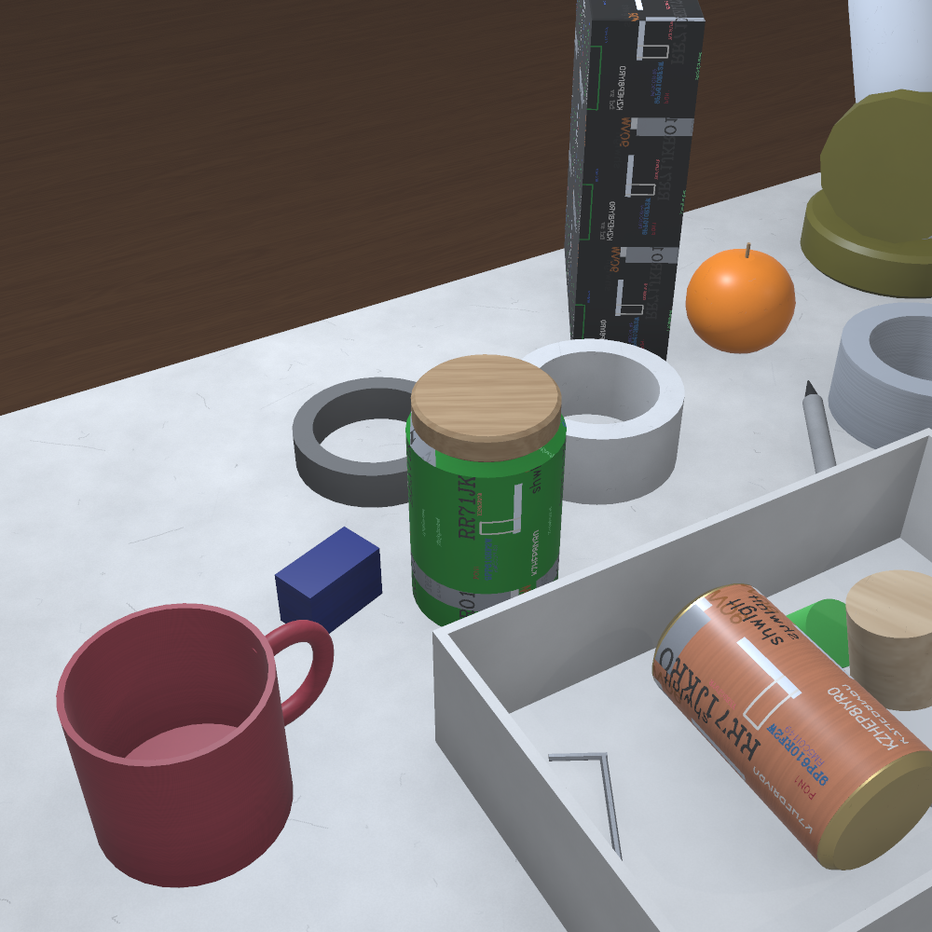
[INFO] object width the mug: 9.8 cm
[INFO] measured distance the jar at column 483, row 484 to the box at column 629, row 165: 28.1 cm
